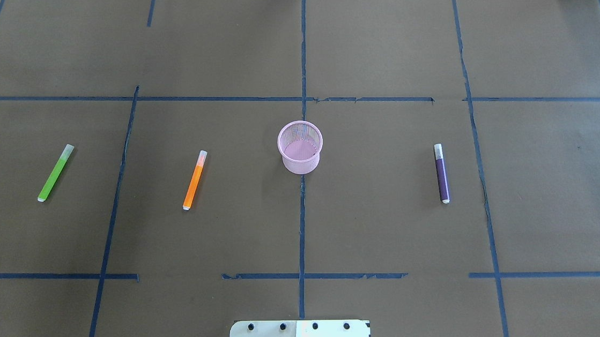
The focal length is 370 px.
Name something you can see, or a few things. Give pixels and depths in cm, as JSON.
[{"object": "purple highlighter pen", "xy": [442, 179], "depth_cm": 82.5}]
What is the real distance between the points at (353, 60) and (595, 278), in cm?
69.7
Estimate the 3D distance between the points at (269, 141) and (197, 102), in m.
0.20
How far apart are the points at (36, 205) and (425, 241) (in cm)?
82.7
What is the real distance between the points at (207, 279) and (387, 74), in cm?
62.2
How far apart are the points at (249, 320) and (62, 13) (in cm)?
90.0
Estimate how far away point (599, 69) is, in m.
0.94
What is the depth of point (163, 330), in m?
0.72
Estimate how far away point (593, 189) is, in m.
0.82
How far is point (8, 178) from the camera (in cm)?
82.5
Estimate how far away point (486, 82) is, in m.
0.92
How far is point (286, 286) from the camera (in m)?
0.75
